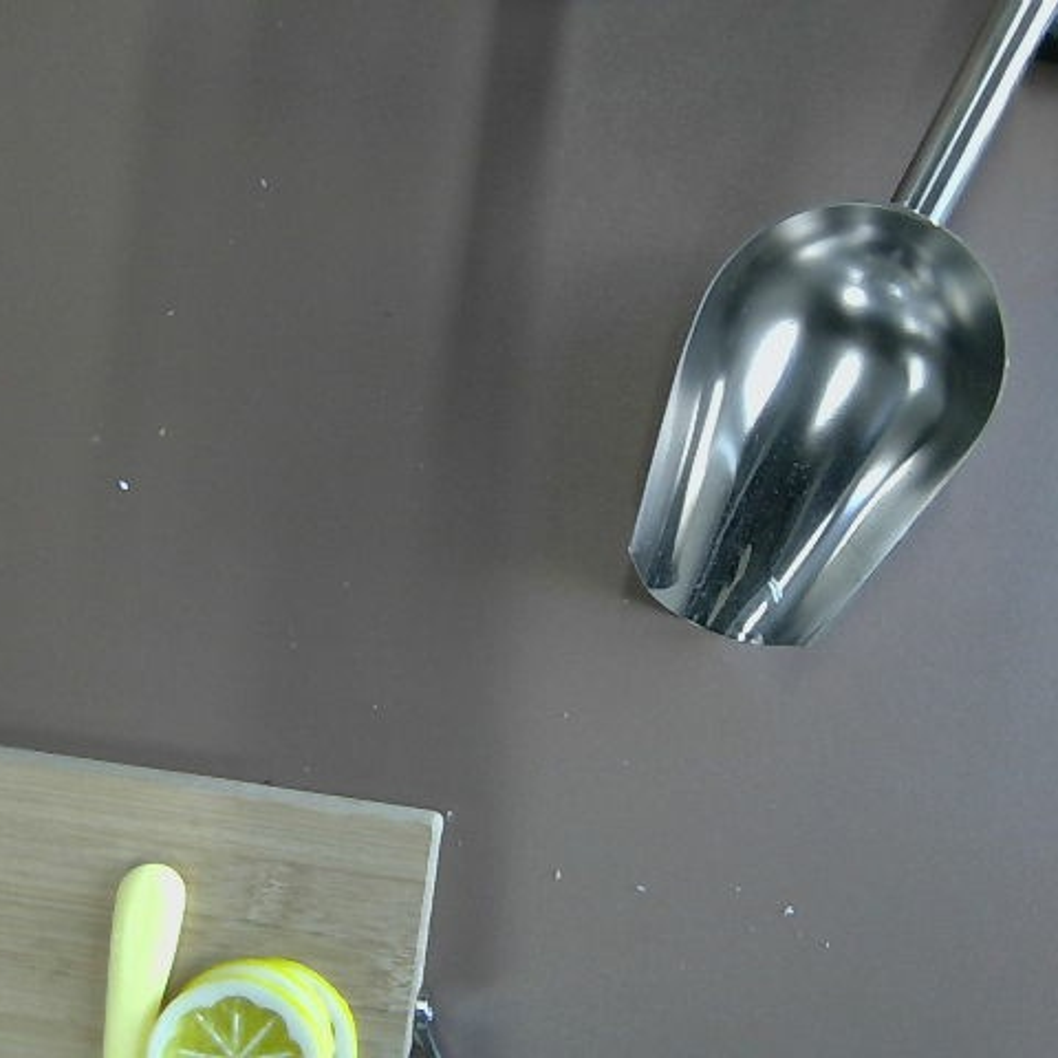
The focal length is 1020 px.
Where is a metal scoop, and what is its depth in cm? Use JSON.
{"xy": [836, 386], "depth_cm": 33.5}
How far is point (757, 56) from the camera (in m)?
0.360
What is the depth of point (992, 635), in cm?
35.4
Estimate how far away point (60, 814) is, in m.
0.347
